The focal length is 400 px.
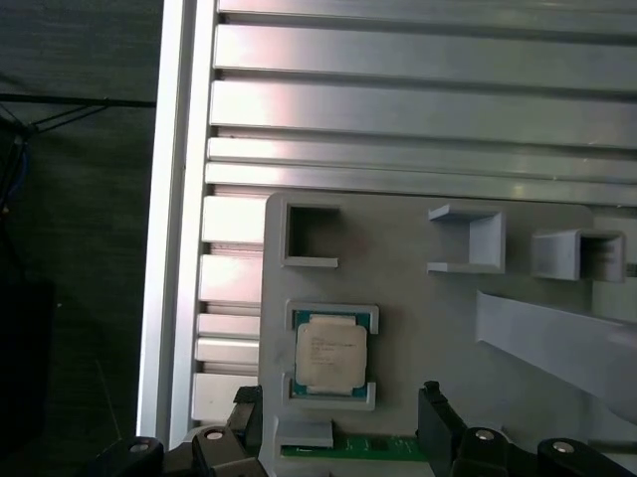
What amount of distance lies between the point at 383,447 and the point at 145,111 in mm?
1155

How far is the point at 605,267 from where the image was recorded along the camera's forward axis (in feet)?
0.748

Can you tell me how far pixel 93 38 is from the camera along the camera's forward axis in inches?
45.27

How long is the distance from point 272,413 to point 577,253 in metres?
0.207

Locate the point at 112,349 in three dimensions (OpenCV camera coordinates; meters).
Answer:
(-0.574, 0.301, 1.106)

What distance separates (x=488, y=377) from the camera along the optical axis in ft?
0.839

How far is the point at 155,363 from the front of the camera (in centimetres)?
26.4

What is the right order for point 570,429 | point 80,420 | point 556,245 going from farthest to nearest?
point 80,420
point 570,429
point 556,245

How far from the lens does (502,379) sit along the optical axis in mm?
256

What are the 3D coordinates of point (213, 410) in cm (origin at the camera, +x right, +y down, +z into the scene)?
(-6.9, 11.2, 26.2)

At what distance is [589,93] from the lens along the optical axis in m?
0.269

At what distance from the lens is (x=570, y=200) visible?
0.265 meters

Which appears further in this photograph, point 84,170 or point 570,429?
point 84,170

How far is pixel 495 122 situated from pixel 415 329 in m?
0.150

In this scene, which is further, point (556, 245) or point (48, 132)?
point (48, 132)

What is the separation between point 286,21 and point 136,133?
1007mm

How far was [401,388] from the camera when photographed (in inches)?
10.05

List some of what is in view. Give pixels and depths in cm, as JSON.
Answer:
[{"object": "cpu", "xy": [330, 357], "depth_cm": 24.1}]
